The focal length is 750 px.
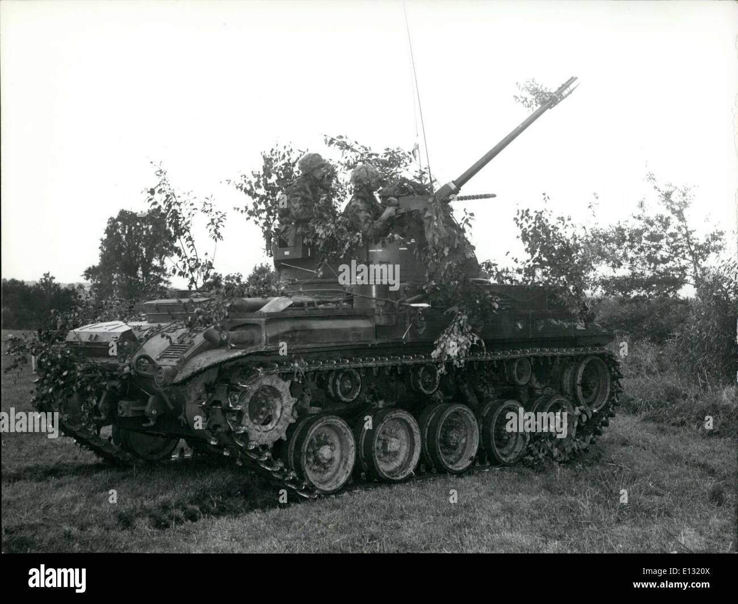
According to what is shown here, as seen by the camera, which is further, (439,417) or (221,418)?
(439,417)

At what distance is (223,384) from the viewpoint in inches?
326

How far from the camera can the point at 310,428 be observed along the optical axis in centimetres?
880

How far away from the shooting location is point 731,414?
13359 millimetres

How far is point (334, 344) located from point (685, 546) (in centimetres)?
425

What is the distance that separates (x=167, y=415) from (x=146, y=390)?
0.52 m

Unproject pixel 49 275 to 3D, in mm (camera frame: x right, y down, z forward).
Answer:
(-4047, -334, 9516)

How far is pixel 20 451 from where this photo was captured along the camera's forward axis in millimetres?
11234

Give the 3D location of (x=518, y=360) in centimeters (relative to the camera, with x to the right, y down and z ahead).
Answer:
(227, 88, 1139)

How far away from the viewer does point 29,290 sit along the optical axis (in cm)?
995

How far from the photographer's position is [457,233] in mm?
9883

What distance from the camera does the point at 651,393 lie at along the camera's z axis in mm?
14961

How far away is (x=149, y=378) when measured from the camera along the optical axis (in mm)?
8609

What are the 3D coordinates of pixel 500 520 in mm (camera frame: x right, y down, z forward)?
(1400, 2326, 8016)

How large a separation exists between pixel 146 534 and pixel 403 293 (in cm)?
429

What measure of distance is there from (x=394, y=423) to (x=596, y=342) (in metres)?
4.39

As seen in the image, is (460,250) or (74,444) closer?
(460,250)

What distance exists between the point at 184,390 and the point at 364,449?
2420mm

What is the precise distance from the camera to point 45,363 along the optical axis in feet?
28.5

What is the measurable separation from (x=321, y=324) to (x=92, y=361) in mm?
2768
